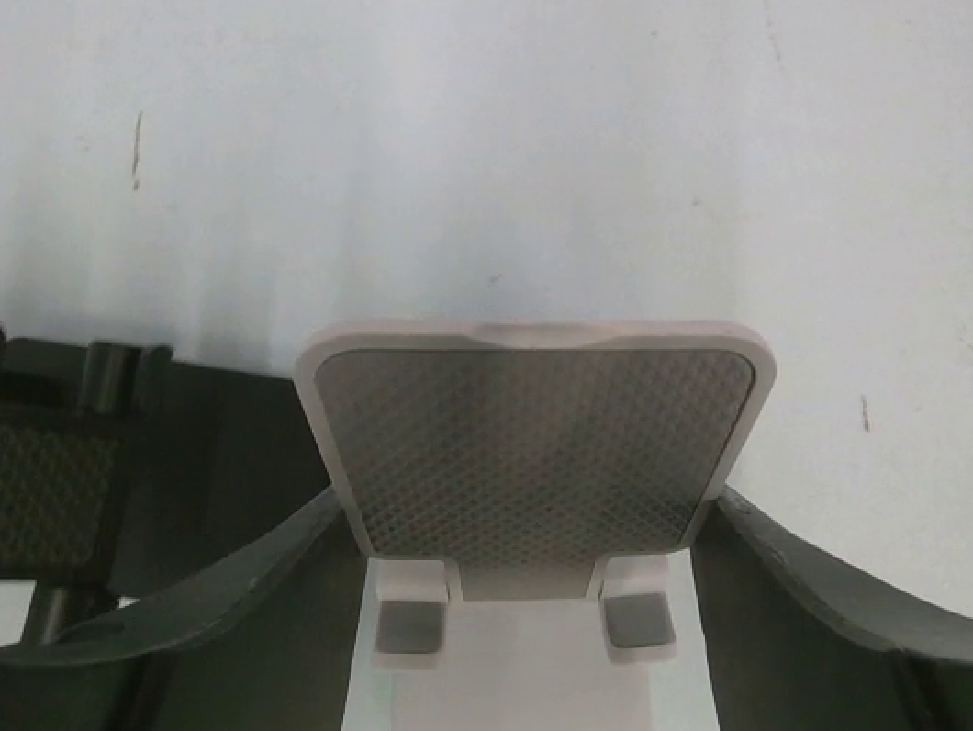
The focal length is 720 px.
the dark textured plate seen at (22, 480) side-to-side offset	Left by 102 mm.
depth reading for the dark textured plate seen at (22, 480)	142 mm.
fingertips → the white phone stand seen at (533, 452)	38 mm.
